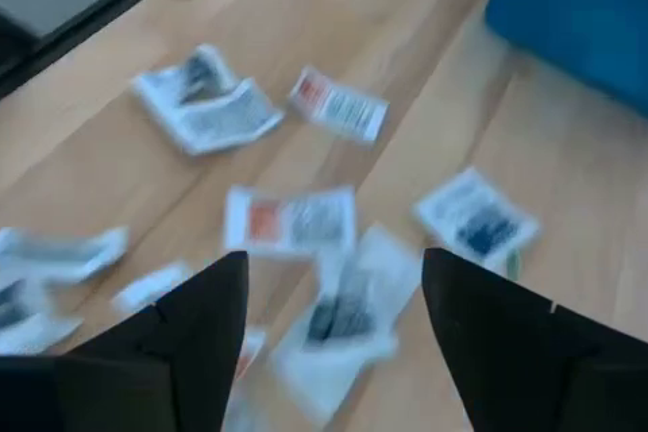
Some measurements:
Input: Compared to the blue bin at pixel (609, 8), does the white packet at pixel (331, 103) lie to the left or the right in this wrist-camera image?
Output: left
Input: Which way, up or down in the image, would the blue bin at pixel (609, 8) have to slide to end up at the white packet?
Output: down
